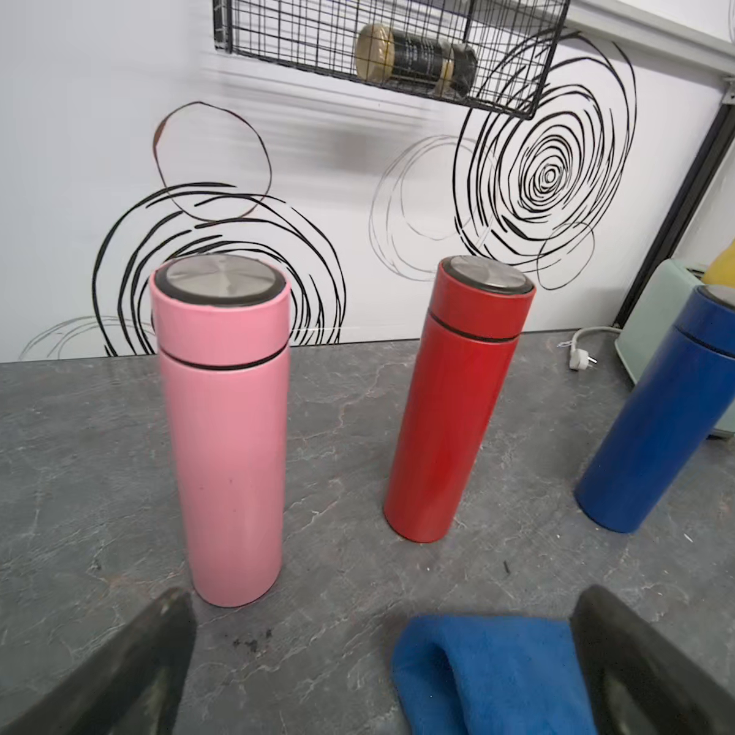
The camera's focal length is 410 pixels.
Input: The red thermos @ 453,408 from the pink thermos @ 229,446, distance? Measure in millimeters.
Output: The Euclidean distance from the red thermos @ 453,408 to the pink thermos @ 229,446 measures 146 mm.
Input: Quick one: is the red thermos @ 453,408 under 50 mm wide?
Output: No
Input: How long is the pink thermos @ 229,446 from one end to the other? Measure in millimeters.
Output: In the real world, the longest dimension of the pink thermos @ 229,446 is about 223 mm.
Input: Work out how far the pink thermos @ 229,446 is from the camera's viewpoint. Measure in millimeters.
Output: Along the camera's viewing axis, the pink thermos @ 229,446 is 214 mm out.
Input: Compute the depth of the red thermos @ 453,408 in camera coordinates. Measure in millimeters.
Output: As far as I can tell, the red thermos @ 453,408 is 283 mm from the camera.
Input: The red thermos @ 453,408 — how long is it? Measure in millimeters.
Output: Along its longest axis, the red thermos @ 453,408 measures 225 mm.
